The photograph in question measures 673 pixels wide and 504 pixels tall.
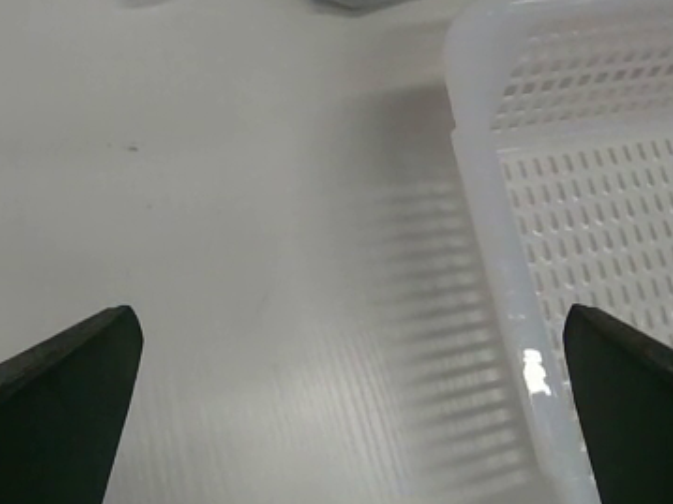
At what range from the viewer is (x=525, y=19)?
0.315 m

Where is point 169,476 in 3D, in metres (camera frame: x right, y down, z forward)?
(-0.077, 0.104, 0.344)

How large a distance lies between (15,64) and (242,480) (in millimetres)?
244

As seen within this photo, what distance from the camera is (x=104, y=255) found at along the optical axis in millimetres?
367

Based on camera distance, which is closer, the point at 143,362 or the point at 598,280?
the point at 143,362

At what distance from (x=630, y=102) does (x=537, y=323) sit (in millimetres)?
184

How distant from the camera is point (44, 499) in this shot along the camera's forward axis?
0.108m

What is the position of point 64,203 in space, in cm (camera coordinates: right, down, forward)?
(-13.6, -2.5, 37.1)

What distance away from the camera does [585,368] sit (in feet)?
0.449

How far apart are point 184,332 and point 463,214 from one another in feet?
0.518

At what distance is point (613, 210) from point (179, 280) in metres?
0.238

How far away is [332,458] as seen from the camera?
1.162ft

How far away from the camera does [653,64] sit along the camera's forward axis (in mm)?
370

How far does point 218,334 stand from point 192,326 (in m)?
0.013

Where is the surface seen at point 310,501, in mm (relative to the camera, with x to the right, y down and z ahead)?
(-12, 117, 348)

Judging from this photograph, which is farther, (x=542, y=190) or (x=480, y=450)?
(x=542, y=190)

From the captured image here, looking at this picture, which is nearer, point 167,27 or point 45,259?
point 45,259

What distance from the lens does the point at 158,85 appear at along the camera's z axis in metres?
0.394

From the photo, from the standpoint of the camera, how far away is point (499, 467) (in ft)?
1.187

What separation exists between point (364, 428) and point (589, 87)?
0.684 feet

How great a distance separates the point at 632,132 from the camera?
41.8cm
